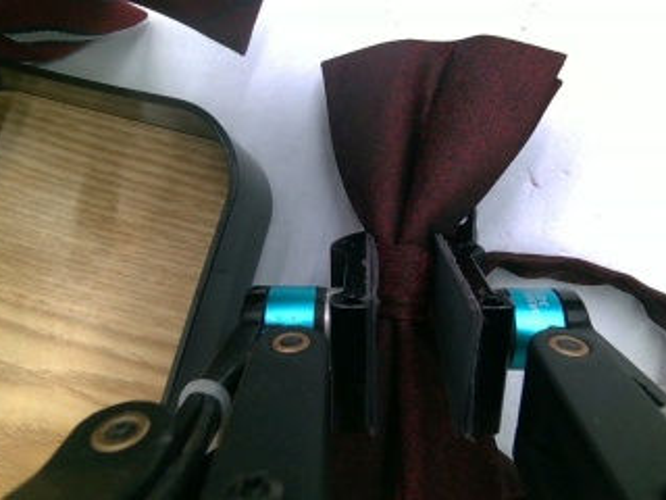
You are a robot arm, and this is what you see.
**Question:** Estimate how far from the lens the surface at <567, 65> is. No need to be exact. Tell me briefly.
**Answer:** Somewhere near 5 inches.

**Question:** The wood-grain floor at <53, 259> — depth? No need to be exact. Tell me briefly.
**Answer:** Roughly 5 inches.

**Question:** What's the depth of the surface at <575, 321> in this frame? No need to be exact. Tell me briefly.
**Answer:** Its depth is about 3 inches.

**Question:** What is the distance between the camera and the surface at <650, 265>? No need to be exact. Tell me briefly.
**Answer:** Approximately 4 inches.

**Question:** the surface at <84, 86> further than 2 inches from cam
**Answer:** yes

